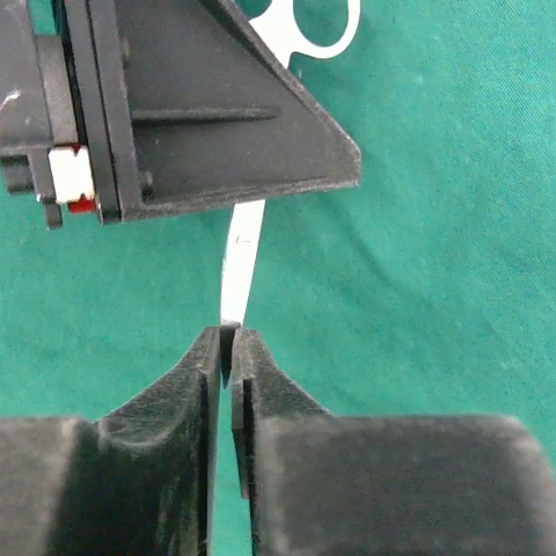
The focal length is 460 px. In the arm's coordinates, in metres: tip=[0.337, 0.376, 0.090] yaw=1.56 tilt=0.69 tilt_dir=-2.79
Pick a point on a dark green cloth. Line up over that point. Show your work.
Dark green cloth: at (450, 286)
Where the gripper would land: (272, 286)
Gap right in the image ~ 0.076 m
Gap up in the image ~ 0.005 m
Image right, in the arm's axes = (cos(yaw), sin(yaw)) = (cos(1.56), sin(1.56)) = (0.011, 1.000)
Image up, in the arm's axes = (-sin(yaw), cos(yaw)) = (-1.000, 0.011)
Move = gap right * image right + gap up * image up = 0.076 * (0.011, 1.000) + 0.005 * (-1.000, 0.011) = (-0.004, 0.076) m
Goal = tip + move = (0.337, 0.376) + (-0.004, 0.076) = (0.333, 0.452) m
Length of the move = sqrt((-0.004)**2 + 0.076**2) = 0.076 m
Lined up already (within 0.02 m)? 0.076 >= 0.02, so no
